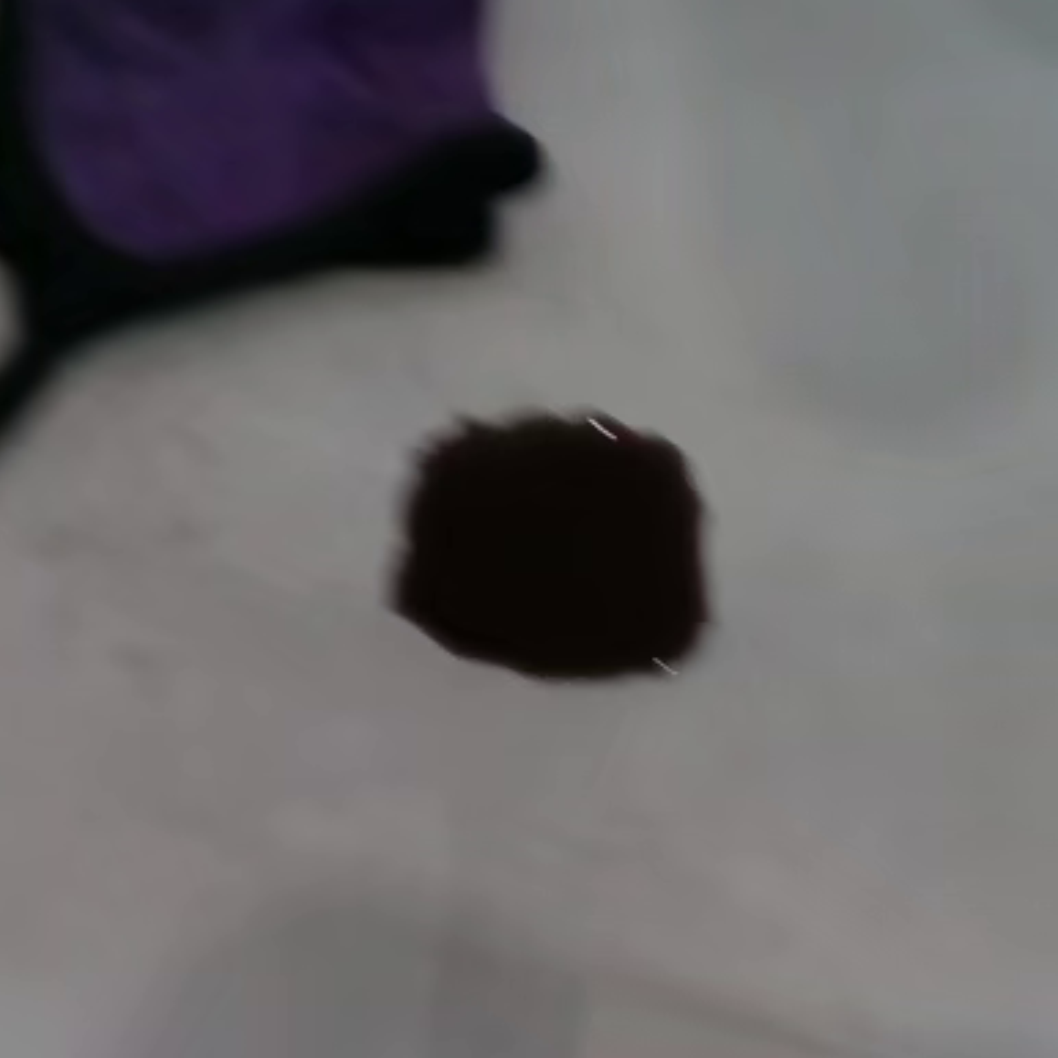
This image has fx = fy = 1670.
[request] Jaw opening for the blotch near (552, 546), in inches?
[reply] Best guess: 2.5 inches.
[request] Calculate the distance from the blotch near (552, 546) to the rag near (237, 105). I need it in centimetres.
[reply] That's roughly 12.6 centimetres.
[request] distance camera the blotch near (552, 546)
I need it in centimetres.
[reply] The camera is 34.1 centimetres from the blotch near (552, 546).
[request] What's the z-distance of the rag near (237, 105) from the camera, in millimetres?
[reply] Its depth is about 379 millimetres.
